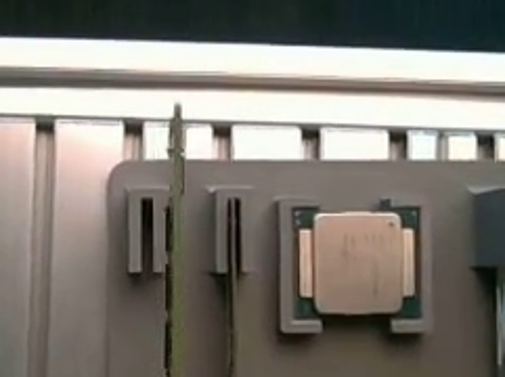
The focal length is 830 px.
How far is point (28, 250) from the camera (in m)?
0.371
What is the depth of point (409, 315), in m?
0.350
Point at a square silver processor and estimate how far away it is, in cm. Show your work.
Pixel: (357, 246)
Edges: (360, 212), (360, 315)
Apparent size = 315 - 212 = 103 px
Physical size ≈ 4.3 cm
Depth = focal length × physical size / apparent size = 830 × 4.3 / 103 = 34.7 cm
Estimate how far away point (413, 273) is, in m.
0.351
